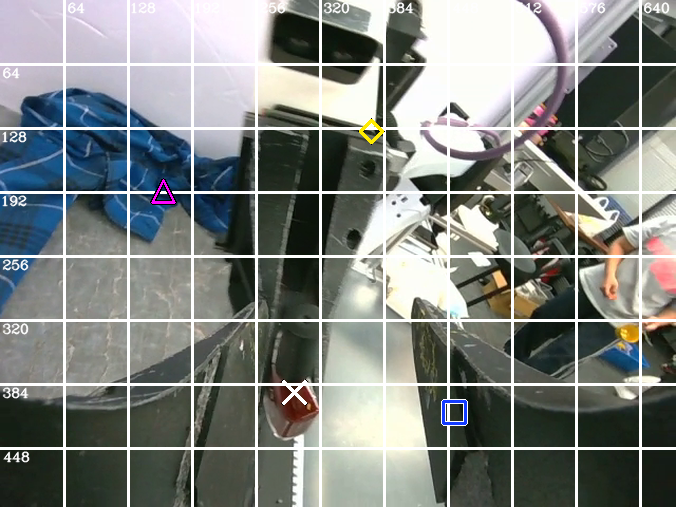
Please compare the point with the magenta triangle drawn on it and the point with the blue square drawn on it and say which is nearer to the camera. point with the blue square drawn on it
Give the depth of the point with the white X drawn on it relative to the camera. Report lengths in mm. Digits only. 162
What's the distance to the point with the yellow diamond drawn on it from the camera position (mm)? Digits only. 201
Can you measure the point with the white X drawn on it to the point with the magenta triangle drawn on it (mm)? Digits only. 632
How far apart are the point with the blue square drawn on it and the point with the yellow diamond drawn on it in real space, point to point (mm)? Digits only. 147
